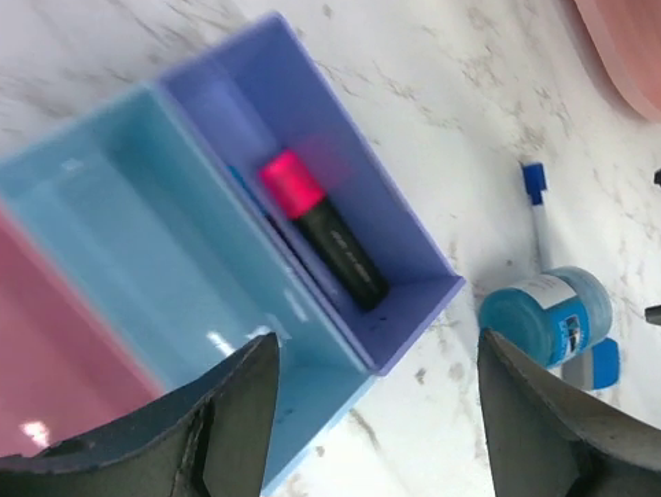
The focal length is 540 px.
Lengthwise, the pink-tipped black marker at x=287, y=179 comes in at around 10.4 cm.
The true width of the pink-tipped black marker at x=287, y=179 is 2.4 cm.
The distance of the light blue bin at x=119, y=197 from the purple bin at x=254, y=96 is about 9.3 cm.
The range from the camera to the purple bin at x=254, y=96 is 30.5 cm.
